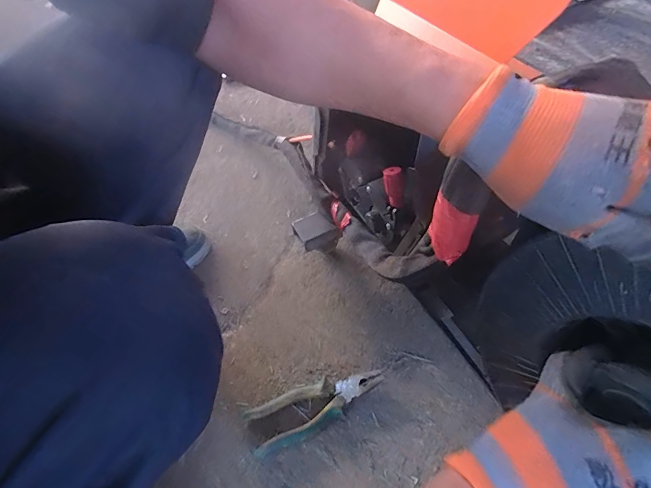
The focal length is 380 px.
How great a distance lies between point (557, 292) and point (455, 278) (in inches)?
10.60

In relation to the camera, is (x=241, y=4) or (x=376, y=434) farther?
(x=376, y=434)

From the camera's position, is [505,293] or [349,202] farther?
[349,202]

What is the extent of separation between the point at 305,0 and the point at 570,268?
0.263 m

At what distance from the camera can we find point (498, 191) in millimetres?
237

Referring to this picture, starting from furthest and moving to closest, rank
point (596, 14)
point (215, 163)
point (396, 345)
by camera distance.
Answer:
1. point (596, 14)
2. point (215, 163)
3. point (396, 345)

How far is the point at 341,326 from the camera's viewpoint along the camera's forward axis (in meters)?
0.630

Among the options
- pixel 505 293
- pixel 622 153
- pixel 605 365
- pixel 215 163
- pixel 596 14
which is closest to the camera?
pixel 622 153

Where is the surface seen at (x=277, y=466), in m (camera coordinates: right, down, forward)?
(-0.063, 0.288, 0.505)

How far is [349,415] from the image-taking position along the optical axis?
0.543 meters

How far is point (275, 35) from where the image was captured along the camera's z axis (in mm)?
281

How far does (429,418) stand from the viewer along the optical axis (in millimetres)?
539

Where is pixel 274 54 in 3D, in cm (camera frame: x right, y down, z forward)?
(-3.9, -14.5, 28.7)

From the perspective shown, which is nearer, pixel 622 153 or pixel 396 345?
pixel 622 153

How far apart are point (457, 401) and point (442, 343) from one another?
8.5 cm

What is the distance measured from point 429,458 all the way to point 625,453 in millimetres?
325

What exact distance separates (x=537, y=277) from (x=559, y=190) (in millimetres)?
111

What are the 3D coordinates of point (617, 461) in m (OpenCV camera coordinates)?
(0.166, 0.124, 0.228)

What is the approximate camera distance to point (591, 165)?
0.637 feet

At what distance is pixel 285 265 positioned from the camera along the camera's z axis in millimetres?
708

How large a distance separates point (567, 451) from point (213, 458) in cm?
43.0

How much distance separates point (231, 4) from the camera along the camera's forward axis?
0.285m

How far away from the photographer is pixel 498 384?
14.93 inches
